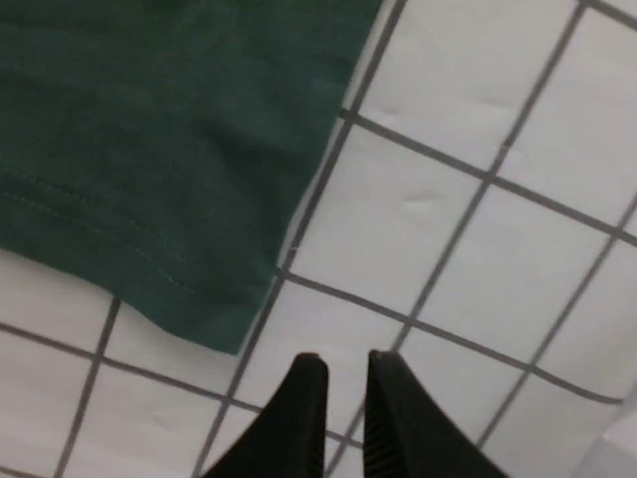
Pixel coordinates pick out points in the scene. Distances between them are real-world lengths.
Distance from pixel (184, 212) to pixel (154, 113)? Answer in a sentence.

The distance is about 0.029 m.

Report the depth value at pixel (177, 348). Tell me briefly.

0.193 m or so.

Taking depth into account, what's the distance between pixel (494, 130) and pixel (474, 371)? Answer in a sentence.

It's about 0.080 m.

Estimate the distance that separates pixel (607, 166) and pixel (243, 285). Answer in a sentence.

My estimate is 0.111 m.

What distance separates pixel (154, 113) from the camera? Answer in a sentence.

Pixel (154, 113) sits about 0.164 m away.

